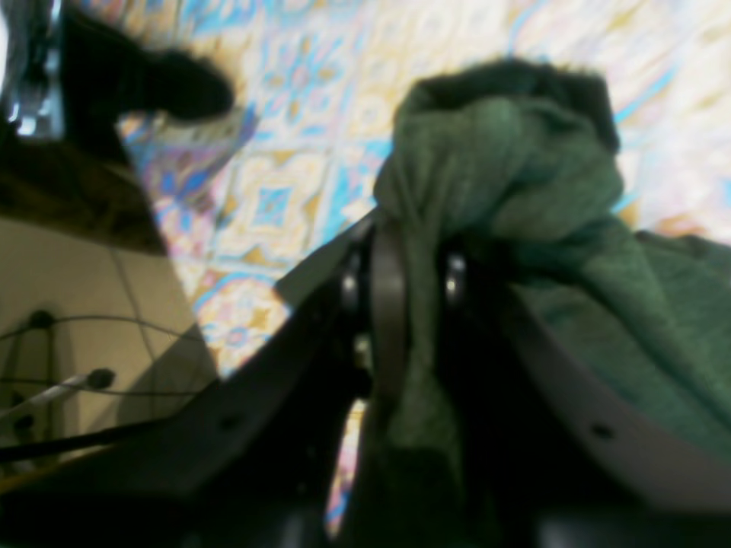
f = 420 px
Between the surface at (727, 231) and the surface at (331, 210), the one that lies farther from the camera is the surface at (331, 210).
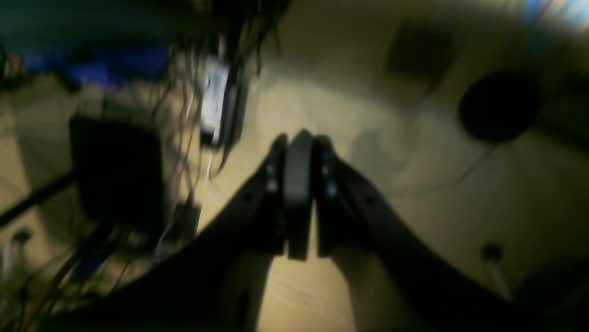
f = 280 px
Between the surface at (275, 106) and the surface at (400, 245), the one that lies farther from the camera is the surface at (275, 106).
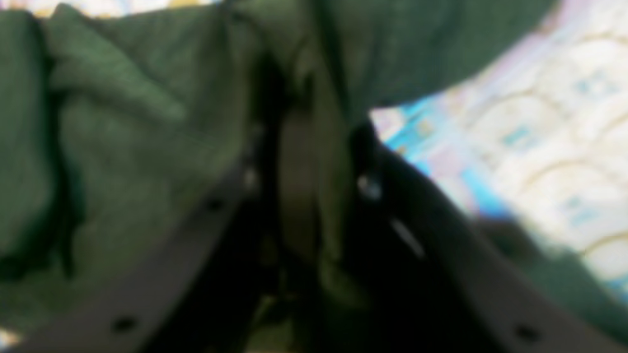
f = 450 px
Between the surface at (156, 101) and the surface at (516, 119), the one that lies farther from the camera is the surface at (156, 101).
